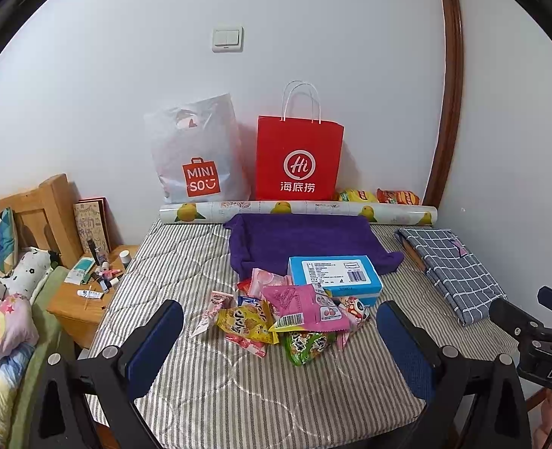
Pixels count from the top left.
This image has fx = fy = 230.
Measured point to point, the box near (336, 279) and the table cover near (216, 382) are 0.24 meters apart.
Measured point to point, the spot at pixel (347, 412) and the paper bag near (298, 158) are 0.56 meters apart.
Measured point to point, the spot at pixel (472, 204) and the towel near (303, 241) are 0.63 meters apart.
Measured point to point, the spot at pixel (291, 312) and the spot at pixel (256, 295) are 0.08 meters apart.
